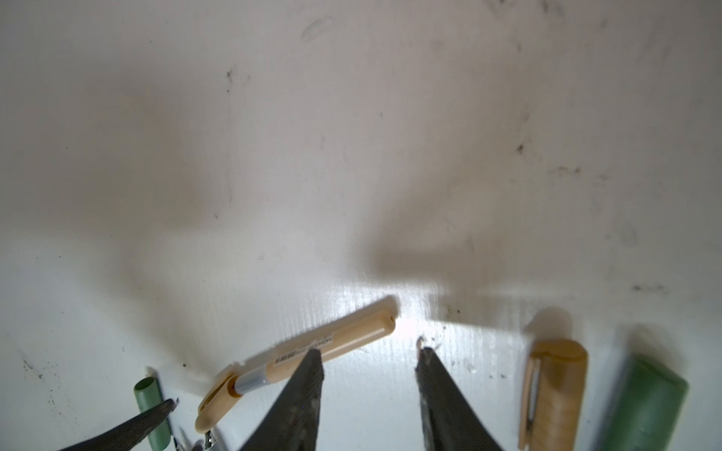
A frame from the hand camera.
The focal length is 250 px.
estimated 3D distance, the point at (544, 43) to the point at (357, 171):
7.1 cm.
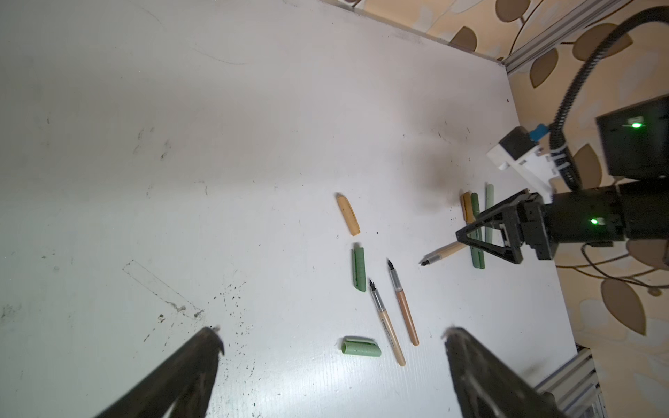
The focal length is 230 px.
estimated 3D distance, the point at (537, 230) to the point at (75, 326):
47.7 cm.
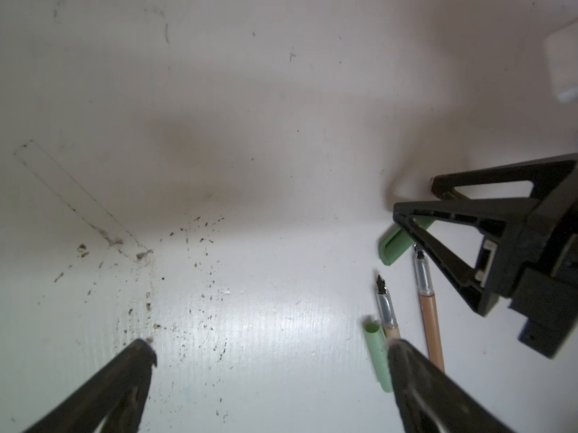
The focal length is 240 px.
estimated 3D distance, the point at (171, 151) to the point at (149, 98):
3.1 cm.
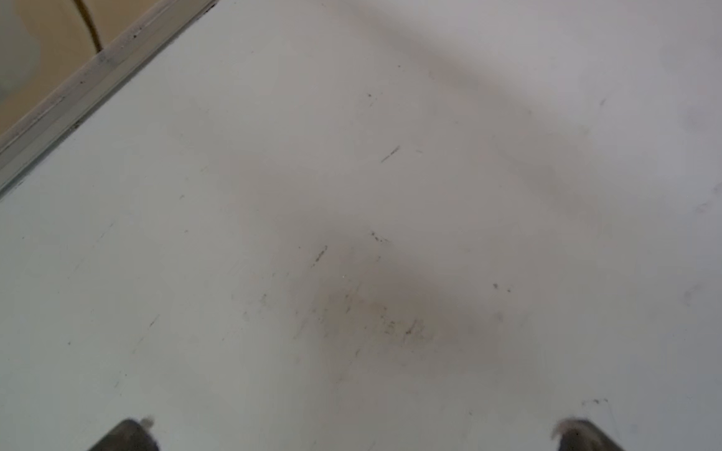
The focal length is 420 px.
estimated 3D distance, the point at (1, 243) to the point at (611, 148):
31.8 cm.
